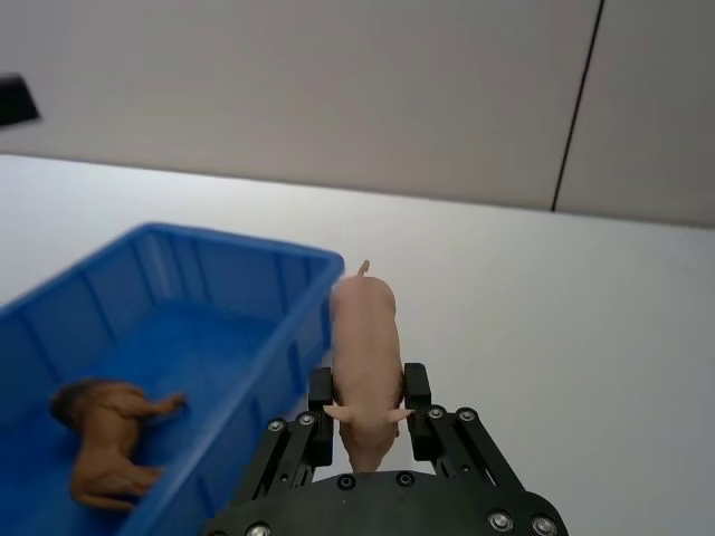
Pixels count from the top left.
Question: If you measured straight from pixel <442, 220> to the box located at <223, 274> with a ruler, what would you get (inches)?
Answer: 10.4 inches

Question: Does the box located at <223, 274> sit beyond the 20 inches mark from the camera?
Answer: no

Question: how far away is the pale pink pig doll located at <366, 334> from the camera in this shot
Use inches.
Answer: 6.7 inches

Question: i need the depth for the brown lion doll located at <106, 442>
Use inches.
Answer: 9.0 inches

Question: How far does pixel <606, 336> lie from the point of view of this shot (inches)?
Answer: 13.4 inches

Question: depth from camera for pixel <149, 132>
Use inches.
Answer: 24.9 inches

Question: Check whether the distance from the camera to pixel <496, 316> exceeds 7 inches.
Answer: yes

Question: Can you estimate how far the brown lion doll located at <106, 442> is from pixel <606, 336> (inches)?
Answer: 13.7 inches

